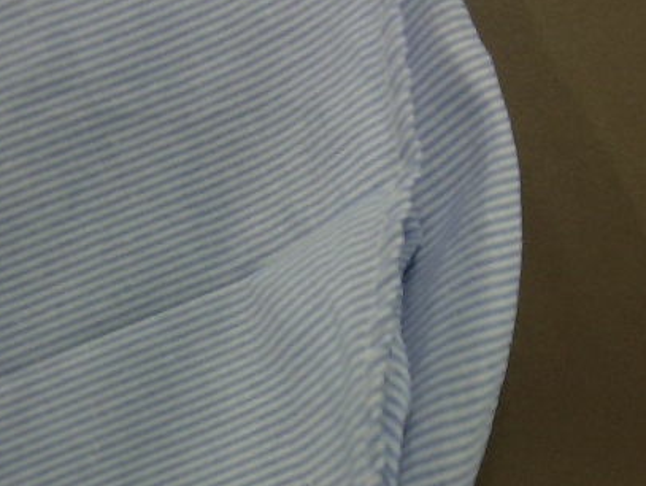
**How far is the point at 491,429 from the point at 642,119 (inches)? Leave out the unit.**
3.3

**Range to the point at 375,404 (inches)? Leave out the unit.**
6.6

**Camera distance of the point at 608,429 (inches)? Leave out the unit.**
7.0

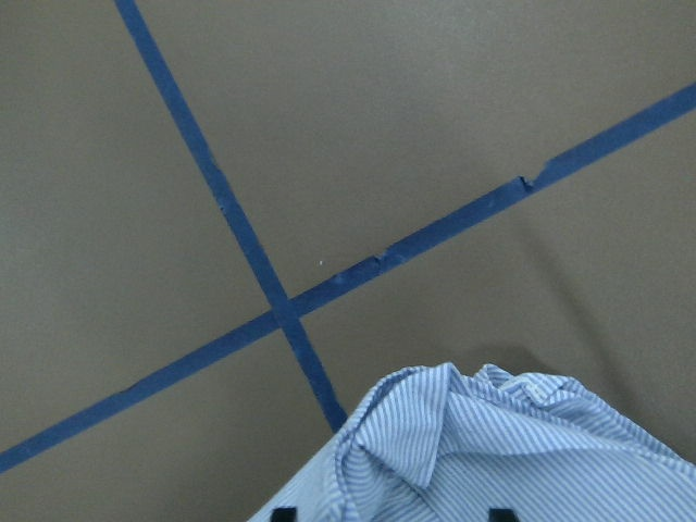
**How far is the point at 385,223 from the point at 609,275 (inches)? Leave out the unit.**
3.8

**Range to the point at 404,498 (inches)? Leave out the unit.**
7.7

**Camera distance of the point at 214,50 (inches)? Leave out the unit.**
9.8

